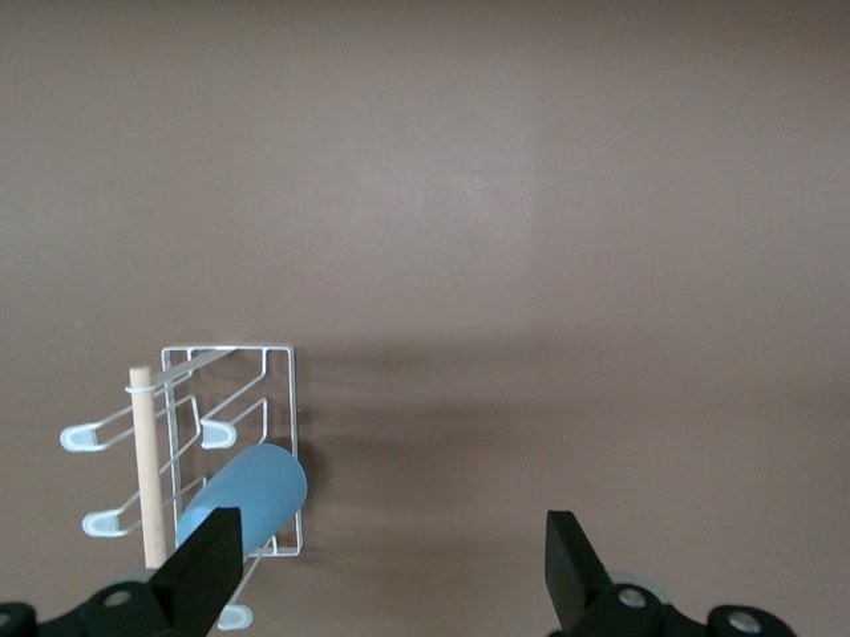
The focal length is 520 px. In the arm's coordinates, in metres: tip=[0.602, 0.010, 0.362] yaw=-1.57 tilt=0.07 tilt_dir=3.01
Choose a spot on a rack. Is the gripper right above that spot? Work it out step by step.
Rack: at (214, 427)
Where the gripper would land: (422, 328)
Gap right in the image ~ -0.154 m
Gap up in the image ~ -0.047 m
Image right, in the arm's axes = (cos(yaw), sin(yaw)) = (cos(-1.57), sin(-1.57)) = (0.001, -1.000)
Image up, in the arm's axes = (-sin(yaw), cos(yaw)) = (1.000, 0.001)
Move = gap right * image right + gap up * image up = -0.154 * (0.001, -1.000) + (-0.047) * (1.000, 0.001) = (-0.047, 0.154) m
Target = tip + move = (0.602, 0.010) + (-0.047, 0.154) = (0.555, 0.164) m
Distance to move = sqrt((-0.047)**2 + 0.154**2) = 0.161 m
Lined up (within 0.02 m)? 0.161 >= 0.02, so no
